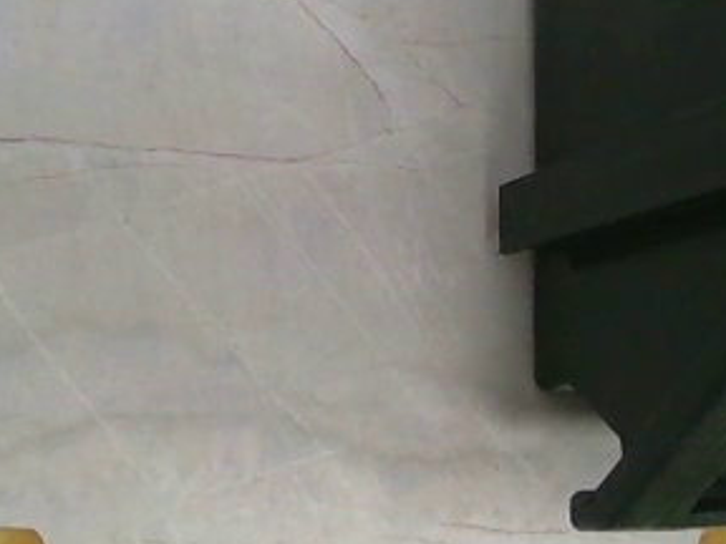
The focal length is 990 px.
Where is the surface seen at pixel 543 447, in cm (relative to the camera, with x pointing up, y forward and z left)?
(-3.4, 19.4, -3.5)

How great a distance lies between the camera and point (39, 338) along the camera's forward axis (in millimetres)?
152

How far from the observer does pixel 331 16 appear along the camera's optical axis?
18.7cm

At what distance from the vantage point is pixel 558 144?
0.197 m

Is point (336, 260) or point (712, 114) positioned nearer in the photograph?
point (712, 114)

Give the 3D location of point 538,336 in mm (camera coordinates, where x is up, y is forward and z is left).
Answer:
(-12, 195, -34)

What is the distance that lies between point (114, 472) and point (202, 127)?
0.059 metres

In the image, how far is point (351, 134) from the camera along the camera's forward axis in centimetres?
18.5

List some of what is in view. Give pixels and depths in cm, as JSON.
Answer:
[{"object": "black bin", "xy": [681, 109], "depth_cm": 16.3}]

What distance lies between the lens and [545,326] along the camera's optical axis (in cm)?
19.2

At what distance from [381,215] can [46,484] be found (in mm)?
75

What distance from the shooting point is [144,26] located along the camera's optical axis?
169 mm

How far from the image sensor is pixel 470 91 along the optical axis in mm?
200

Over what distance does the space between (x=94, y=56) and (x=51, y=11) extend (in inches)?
0.39

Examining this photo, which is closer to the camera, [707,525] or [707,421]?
[707,421]

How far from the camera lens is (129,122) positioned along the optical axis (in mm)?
165

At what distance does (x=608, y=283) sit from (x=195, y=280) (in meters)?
0.072

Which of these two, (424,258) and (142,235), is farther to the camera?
(424,258)
